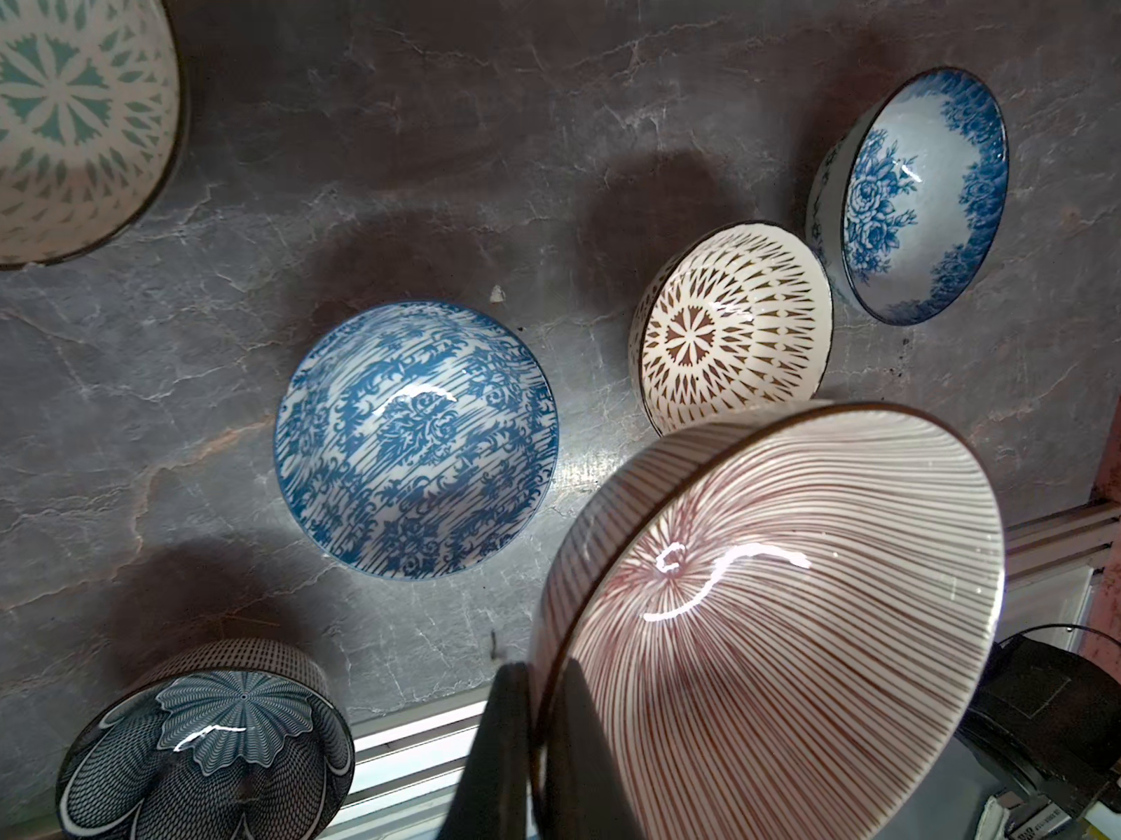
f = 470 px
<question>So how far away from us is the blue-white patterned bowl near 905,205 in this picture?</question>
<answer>0.295 m</answer>
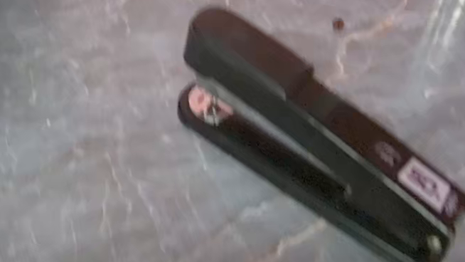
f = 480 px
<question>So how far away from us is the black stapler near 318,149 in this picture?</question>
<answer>0.214 m</answer>
